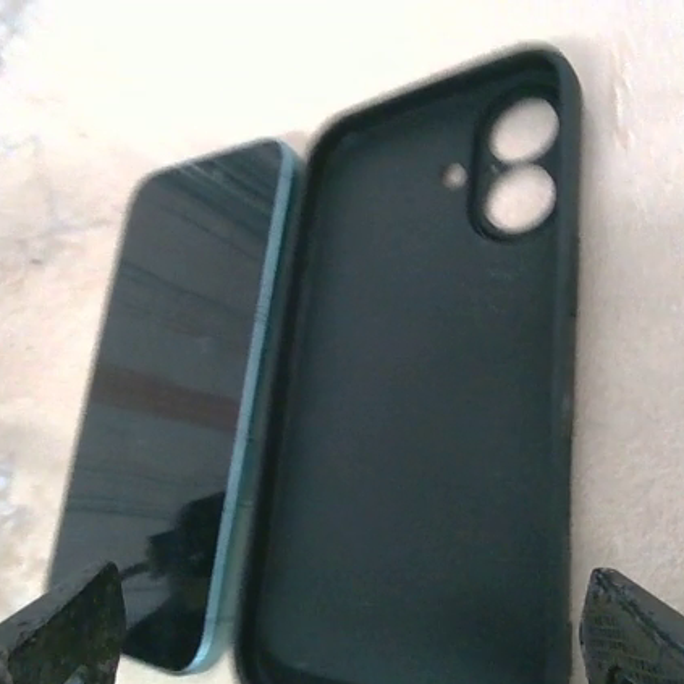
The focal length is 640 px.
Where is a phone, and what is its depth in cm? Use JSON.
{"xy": [156, 484], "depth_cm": 17.3}
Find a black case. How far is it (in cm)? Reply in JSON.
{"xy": [405, 618], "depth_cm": 12.9}
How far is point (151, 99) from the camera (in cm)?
24.8
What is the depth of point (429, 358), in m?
0.143
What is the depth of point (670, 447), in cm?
11.5
